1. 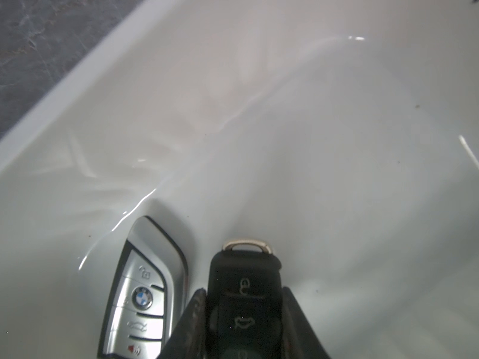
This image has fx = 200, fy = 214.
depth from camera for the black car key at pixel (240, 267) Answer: 8.6 cm
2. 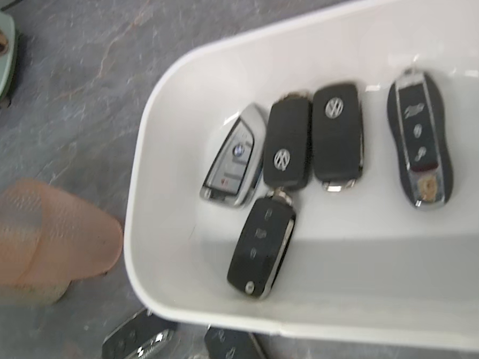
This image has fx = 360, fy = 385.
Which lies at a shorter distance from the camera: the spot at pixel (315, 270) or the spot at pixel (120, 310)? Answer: The spot at pixel (315, 270)
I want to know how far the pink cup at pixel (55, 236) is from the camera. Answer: 27.5 cm
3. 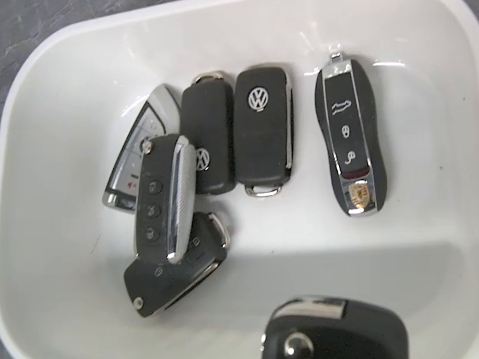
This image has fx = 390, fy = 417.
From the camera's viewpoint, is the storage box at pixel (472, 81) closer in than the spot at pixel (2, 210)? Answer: Yes
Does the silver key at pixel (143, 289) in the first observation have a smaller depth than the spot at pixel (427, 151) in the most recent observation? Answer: Yes
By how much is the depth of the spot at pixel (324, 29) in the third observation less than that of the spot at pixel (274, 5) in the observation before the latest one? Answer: 12.4 cm
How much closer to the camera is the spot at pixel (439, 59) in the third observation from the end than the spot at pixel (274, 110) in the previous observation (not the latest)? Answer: 16.0 cm
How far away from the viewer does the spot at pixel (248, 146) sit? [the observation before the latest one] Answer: 27.2 cm
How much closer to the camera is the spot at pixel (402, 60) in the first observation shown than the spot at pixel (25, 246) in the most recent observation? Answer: 13.2 cm
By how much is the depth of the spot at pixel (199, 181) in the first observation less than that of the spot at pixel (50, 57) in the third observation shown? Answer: 12.9 cm
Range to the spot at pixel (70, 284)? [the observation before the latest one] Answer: 36.0 cm
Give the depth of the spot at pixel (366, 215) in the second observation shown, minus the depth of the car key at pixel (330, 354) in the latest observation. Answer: 14.3 cm
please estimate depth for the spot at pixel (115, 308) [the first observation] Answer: 10.7 cm
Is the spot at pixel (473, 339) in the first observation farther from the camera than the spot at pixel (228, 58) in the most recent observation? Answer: No
